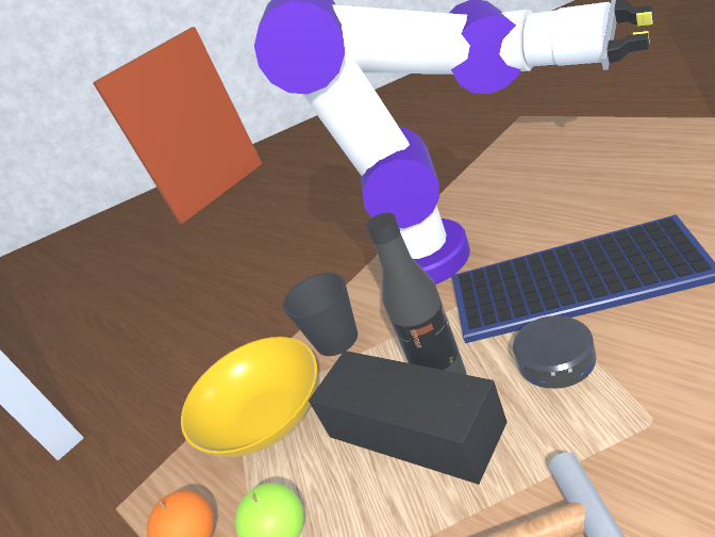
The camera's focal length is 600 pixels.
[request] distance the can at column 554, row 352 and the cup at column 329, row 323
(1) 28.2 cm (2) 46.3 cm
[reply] (1) 28.2 cm
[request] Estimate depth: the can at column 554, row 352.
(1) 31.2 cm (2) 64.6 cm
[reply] (2) 64.6 cm
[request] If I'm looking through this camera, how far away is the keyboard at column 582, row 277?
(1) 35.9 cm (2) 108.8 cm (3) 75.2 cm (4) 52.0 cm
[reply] (3) 75.2 cm
